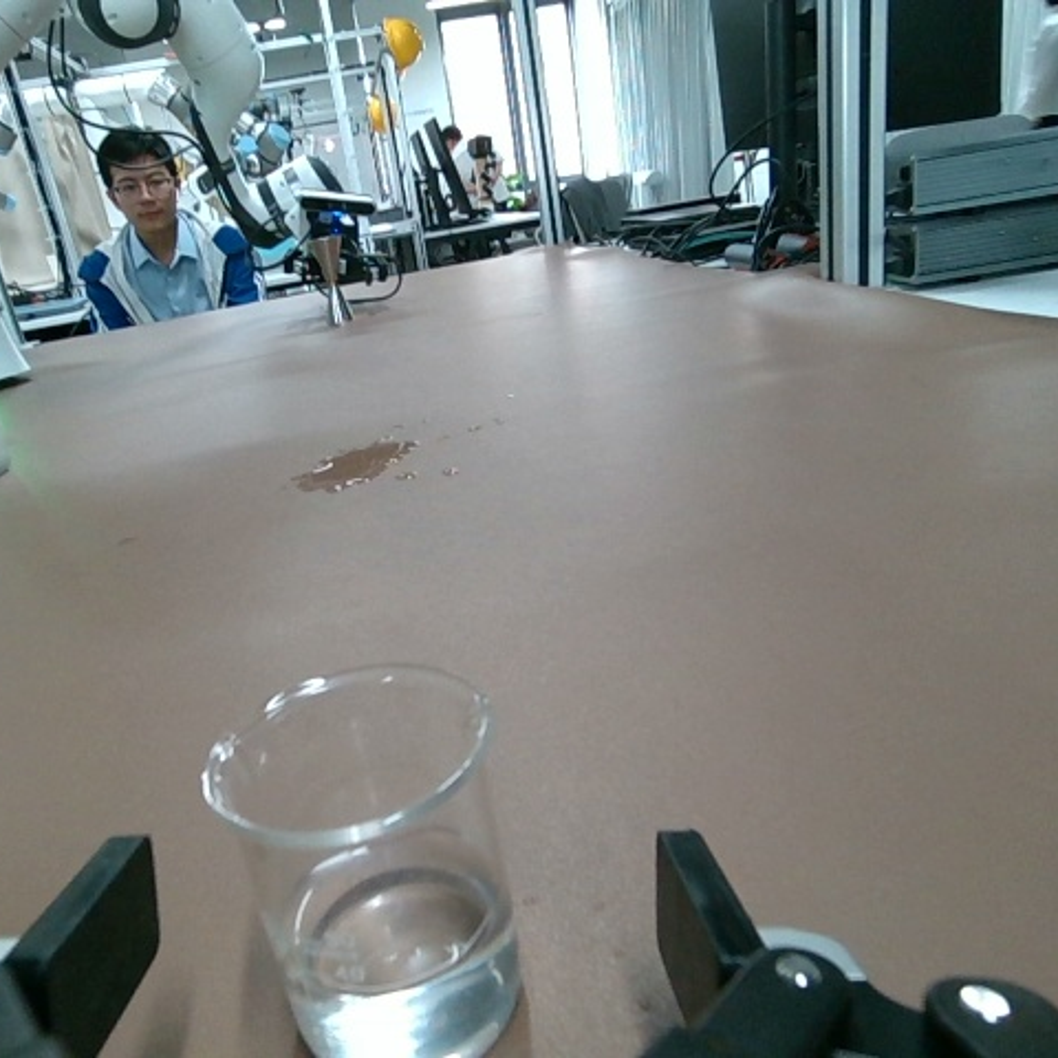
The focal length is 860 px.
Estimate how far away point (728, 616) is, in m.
0.282
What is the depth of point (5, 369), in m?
1.148
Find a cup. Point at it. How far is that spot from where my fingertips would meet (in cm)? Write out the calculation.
Where the fingertips would meet: pixel (410, 842), depth ≈ 16.4 cm
Cup: pixel (351, 787), depth ≈ 18.0 cm
Forward = object depth − fingertip depth = 18.0 − 16.4 = 1.6 cm
Right of the fingertips ≈ -1.3 cm
Down from the fingertips ≈ -0.6 cm
Straight-line distance = √(forward² + right² + down²) = √(1.6² + (-1.3)² + (-0.6)²) = 2.1 cm
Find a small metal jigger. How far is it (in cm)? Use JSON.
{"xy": [325, 247], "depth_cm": 121.9}
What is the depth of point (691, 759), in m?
0.218
